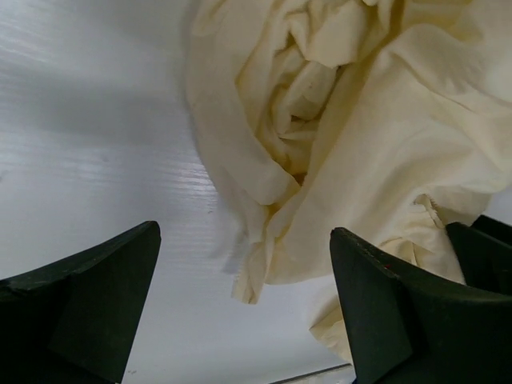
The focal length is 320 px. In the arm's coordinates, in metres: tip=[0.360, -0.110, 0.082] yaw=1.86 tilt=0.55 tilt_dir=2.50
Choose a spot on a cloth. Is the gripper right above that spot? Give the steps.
Cloth: pixel (413, 144)
Where the gripper would land: (200, 168)
Error right in the image ≈ 0.127 m
Error up in the image ≈ 0.014 m
Image right, in the arm's axes = (cos(yaw), sin(yaw)) = (cos(1.86), sin(1.86)) = (-0.285, 0.958)
Image up, in the arm's axes = (-sin(yaw), cos(yaw)) = (-0.958, -0.285)
Move = error right × image right + error up × image up = 0.127 × (-0.285, 0.958) + 0.014 × (-0.958, -0.285) = (-0.050, 0.118) m
Goal = tip + move = (0.360, -0.110) + (-0.050, 0.118) = (0.310, 0.008) m
Distance to move = √((-0.050)² + 0.118²) = 0.128 m
Lined up (within 0.02 m)? 0.128 ≥ 0.02, so no
